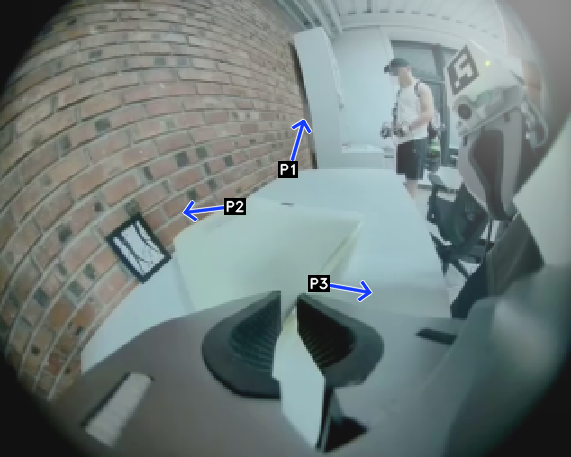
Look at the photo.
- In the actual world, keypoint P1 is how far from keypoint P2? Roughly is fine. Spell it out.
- one hundred twenty-one centimetres
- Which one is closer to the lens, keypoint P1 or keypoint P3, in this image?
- keypoint P3
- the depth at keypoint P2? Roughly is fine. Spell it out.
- thirty-eight centimetres
